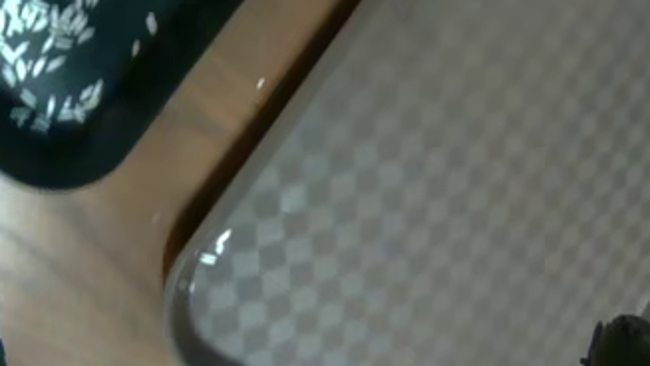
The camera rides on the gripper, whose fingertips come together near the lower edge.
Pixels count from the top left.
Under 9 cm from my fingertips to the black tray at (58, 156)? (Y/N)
N.
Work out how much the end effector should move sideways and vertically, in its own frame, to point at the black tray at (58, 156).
8.7 cm to the left / 4.3 cm down.
